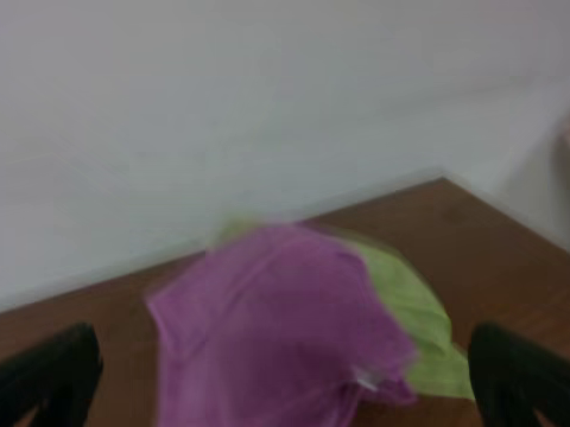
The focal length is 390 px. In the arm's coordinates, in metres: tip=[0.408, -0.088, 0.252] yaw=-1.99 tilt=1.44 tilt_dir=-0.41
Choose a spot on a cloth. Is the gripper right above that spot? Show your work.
Cloth: at (285, 345)
Where the gripper would land: below the image
Offset right in the image: about -0.011 m
Offset up in the image: about 0.145 m
Image right, in the arm's axes = (cos(yaw), sin(yaw)) = (cos(-1.99), sin(-1.99)) = (-0.407, -0.913)
Image up, in the arm's axes = (-sin(yaw), cos(yaw)) = (0.913, -0.407)
Move = offset right * image right + offset up * image up = -0.011 * (-0.407, -0.913) + 0.145 * (0.913, -0.407) = (0.137, -0.049) m
New position = tip + move = (0.408, -0.088) + (0.137, -0.049) = (0.545, -0.137) m
Length of the move = sqrt(0.137^2 + (-0.049)^2) = 0.145 m
Lined up (within 0.02 m)? 0.145 >= 0.02, so no
